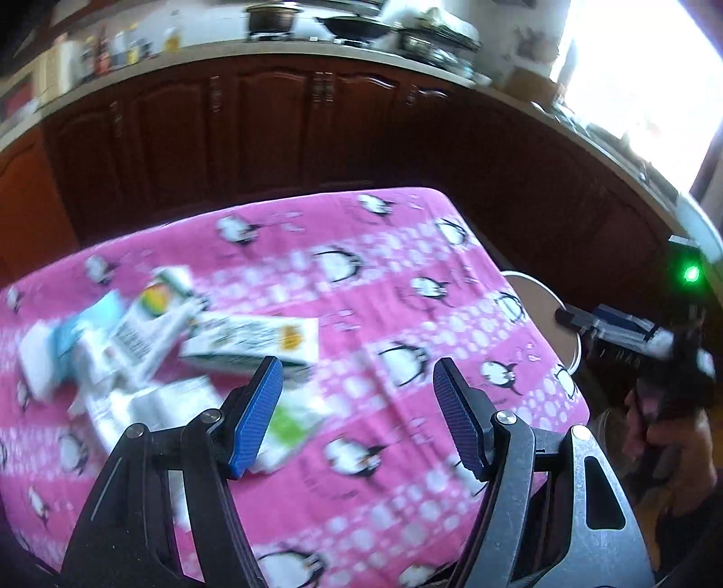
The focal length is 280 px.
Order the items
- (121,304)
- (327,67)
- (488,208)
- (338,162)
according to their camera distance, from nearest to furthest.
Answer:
(121,304)
(327,67)
(338,162)
(488,208)

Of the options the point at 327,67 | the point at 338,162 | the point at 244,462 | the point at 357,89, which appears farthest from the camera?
the point at 338,162

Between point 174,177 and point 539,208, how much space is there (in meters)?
1.582

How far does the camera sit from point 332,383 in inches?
10.07

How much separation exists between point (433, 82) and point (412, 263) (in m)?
1.201

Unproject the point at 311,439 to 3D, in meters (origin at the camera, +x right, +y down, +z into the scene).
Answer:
(-0.041, 0.125, 0.217)

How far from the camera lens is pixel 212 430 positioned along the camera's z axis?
2.64 inches

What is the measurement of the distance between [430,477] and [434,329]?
0.168 meters

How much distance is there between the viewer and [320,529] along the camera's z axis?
16.4 cm

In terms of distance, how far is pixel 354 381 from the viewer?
0.859 ft

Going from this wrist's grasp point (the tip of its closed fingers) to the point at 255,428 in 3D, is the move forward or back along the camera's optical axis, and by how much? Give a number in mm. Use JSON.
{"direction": "back", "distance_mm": 49}

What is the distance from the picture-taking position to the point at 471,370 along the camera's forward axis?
11.32 inches

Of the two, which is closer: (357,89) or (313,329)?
(313,329)

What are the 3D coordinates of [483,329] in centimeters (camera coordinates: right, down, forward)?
(16.0, 4.3, 32.7)

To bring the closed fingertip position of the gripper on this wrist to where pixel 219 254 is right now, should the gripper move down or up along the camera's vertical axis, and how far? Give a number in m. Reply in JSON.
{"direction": "up", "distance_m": 0.084}

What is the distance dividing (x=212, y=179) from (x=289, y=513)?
3.932 ft

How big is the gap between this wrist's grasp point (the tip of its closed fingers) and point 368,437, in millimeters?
134

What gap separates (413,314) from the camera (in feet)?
1.077

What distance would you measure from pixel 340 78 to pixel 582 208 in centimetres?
111.8

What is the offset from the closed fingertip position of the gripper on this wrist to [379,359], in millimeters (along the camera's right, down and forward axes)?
(23, 31, 151)

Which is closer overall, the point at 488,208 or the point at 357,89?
the point at 357,89

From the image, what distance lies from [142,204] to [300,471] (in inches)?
48.68

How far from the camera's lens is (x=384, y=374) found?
0.889ft

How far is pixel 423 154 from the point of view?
4.484ft

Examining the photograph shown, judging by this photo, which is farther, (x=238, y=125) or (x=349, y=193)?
(x=238, y=125)

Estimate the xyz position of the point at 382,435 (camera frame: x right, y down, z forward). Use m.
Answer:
(0.023, 0.126, 0.230)

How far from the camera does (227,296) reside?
0.959 ft
